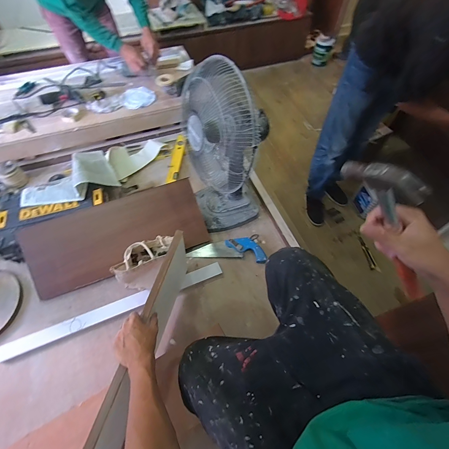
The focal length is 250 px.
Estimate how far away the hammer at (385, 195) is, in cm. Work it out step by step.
Edge pixels: (347, 161), (421, 296)
Actual size across the line of sight ≈ 24.3 cm
Size in the image = √((421 − 347)² + (296 − 161)²) = 154 px
Depth = focal length × actual size ÷ size in the image = 250 × 24.3 ÷ 154 = 39.4 cm
